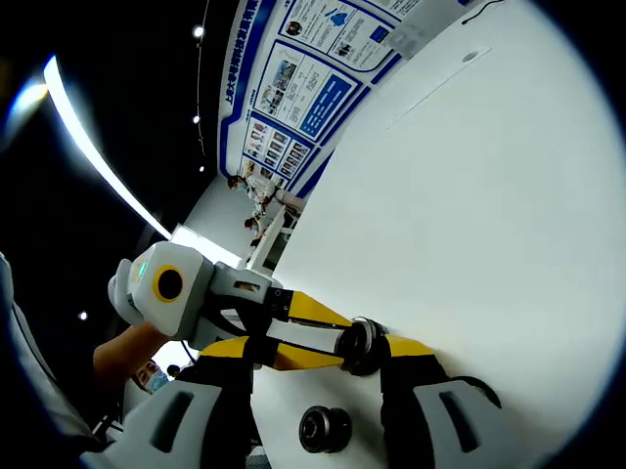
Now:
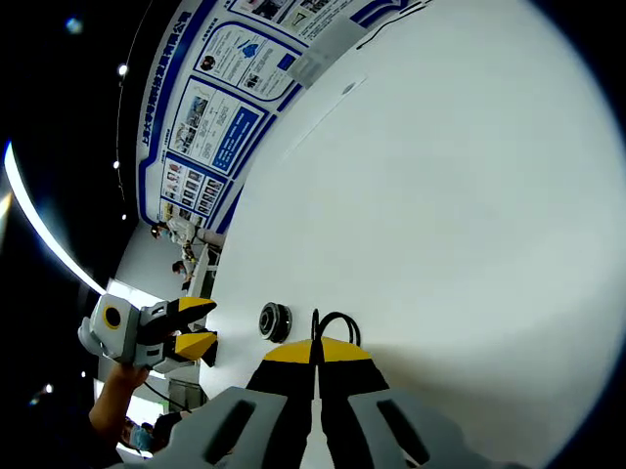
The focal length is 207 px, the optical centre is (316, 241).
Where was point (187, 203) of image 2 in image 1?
[269, 163]
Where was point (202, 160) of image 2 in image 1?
[290, 123]
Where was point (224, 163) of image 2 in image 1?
[312, 129]
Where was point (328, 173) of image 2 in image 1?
[467, 147]
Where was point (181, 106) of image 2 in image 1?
[267, 68]
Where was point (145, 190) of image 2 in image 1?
[226, 145]
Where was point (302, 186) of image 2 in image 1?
[423, 157]
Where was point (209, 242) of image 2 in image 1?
[287, 205]
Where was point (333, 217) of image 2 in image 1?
[485, 212]
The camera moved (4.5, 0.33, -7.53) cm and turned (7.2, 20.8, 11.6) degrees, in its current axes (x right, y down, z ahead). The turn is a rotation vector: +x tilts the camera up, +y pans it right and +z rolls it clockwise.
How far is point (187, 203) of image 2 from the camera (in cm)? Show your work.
In image 1: (269, 163)
Lens distortion: too large to triangulate
Depth: about 296.0 cm
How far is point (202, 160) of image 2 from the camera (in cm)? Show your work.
In image 1: (290, 123)
Lens distortion: too large to triangulate
Depth: about 231.8 cm
